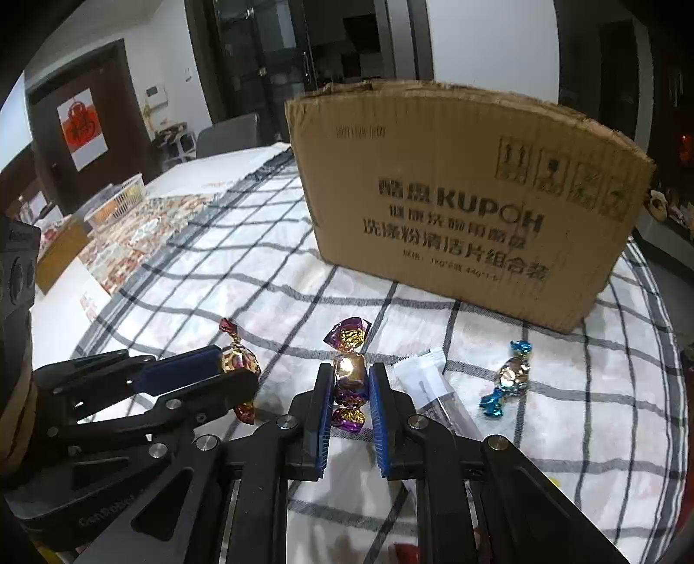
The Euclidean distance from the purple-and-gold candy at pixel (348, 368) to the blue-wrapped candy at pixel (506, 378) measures 10.1 cm.
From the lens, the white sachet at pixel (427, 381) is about 14.6 cm away.
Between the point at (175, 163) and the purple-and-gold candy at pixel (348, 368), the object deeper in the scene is the point at (175, 163).
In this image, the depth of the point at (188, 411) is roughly 8.5 cm.
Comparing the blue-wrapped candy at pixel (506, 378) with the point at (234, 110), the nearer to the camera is the blue-wrapped candy at pixel (506, 378).
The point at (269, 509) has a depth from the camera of 4.5 cm.
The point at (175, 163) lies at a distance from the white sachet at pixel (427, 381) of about 236.7 cm.
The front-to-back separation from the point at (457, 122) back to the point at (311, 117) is 3.5 cm.
